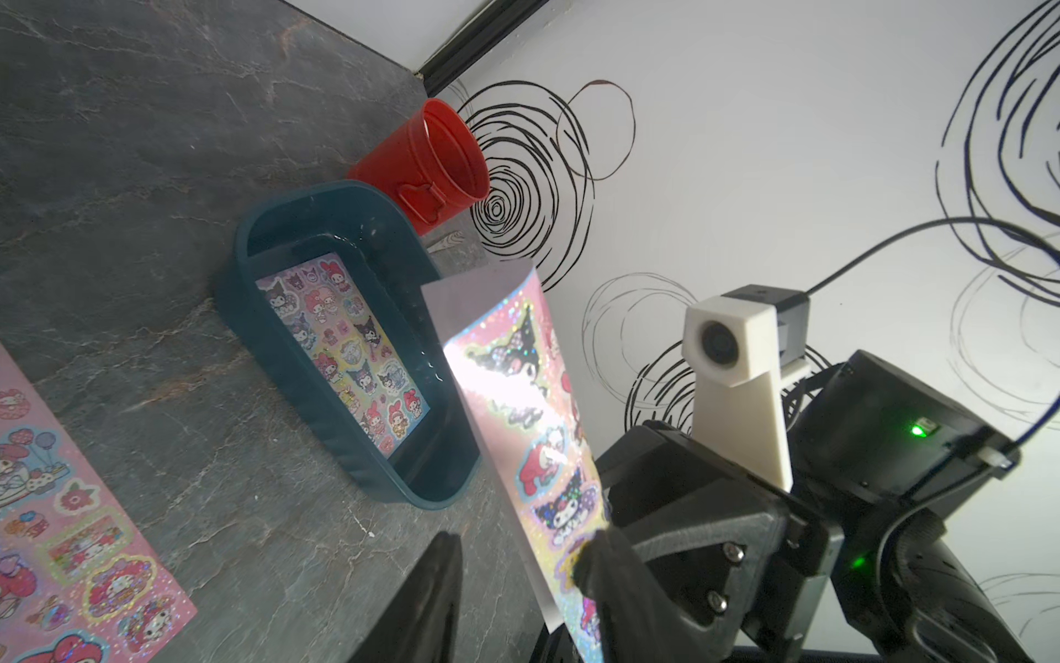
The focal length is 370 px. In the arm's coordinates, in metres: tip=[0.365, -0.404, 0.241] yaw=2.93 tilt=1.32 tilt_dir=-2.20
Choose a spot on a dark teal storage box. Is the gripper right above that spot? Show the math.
Dark teal storage box: pixel (287, 344)
Spot straight below the gripper: (164, 583)
Gap right in the picture: about -0.014 m (as if seen from straight overhead; perspective puts the point's pixel right of the landing spot)
Gap up in the picture: about 0.111 m
Picture right, in the arm's axes = (cos(yaw), sin(yaw)) = (cos(2.93), sin(2.93)) = (-0.978, 0.210)
Picture up, in the arm's axes = (-sin(yaw), cos(yaw)) = (-0.210, -0.978)
Move = gap right * picture right + gap up * picture up = -0.014 * (-0.978, 0.210) + 0.111 * (-0.210, -0.978) = (-0.010, -0.111) m
Goal = tip + move = (0.365, -0.404) + (-0.010, -0.111) = (0.355, -0.515) m
Length of the move = sqrt((-0.010)^2 + (-0.111)^2) = 0.111 m
Lined up (within 0.02 m)? 0.111 >= 0.02, so no
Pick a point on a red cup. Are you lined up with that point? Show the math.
Red cup: pixel (424, 161)
Spot straight below the gripper: (164, 583)
Gap right in the picture: about 0.015 m
Gap up in the picture: about 0.297 m
Picture right, in the arm's axes = (cos(yaw), sin(yaw)) = (cos(2.93), sin(2.93)) = (-0.978, 0.210)
Picture up, in the arm's axes = (-sin(yaw), cos(yaw)) = (-0.210, -0.978)
Move = gap right * picture right + gap up * picture up = 0.015 * (-0.978, 0.210) + 0.297 * (-0.210, -0.978) = (-0.077, -0.287) m
Goal = tip + move = (0.365, -0.404) + (-0.077, -0.287) = (0.288, -0.691) m
Length of the move = sqrt((-0.077)^2 + (-0.287)^2) = 0.297 m
Lined up (within 0.02 m)? 0.297 >= 0.02, so no
